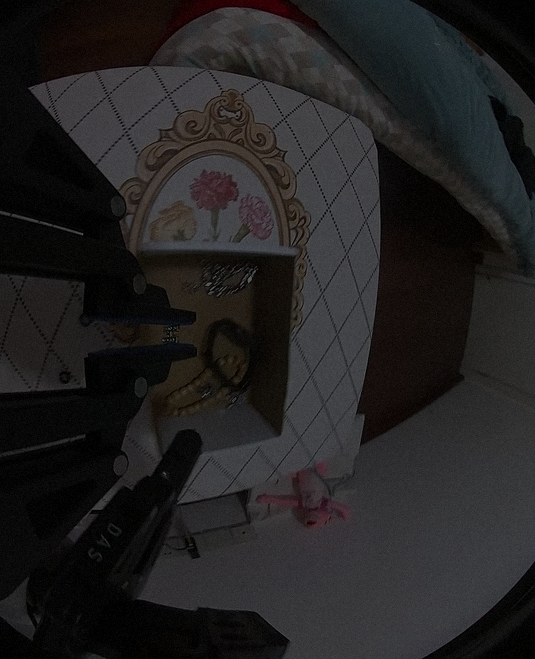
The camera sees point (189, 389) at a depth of 9.8 inches.
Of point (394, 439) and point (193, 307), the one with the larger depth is point (394, 439).
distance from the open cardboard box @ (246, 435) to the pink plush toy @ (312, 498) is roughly 25.5 inches
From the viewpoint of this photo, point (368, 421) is 46.1 inches away.
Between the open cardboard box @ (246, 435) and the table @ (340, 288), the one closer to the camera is the open cardboard box.
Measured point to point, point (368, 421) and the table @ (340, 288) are 44.4 inches apart.
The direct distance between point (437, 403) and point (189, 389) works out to 67.5 inches.
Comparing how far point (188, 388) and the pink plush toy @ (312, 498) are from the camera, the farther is the pink plush toy @ (312, 498).
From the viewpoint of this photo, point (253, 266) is 9.6 inches away.
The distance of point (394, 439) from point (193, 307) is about 49.3 inches.
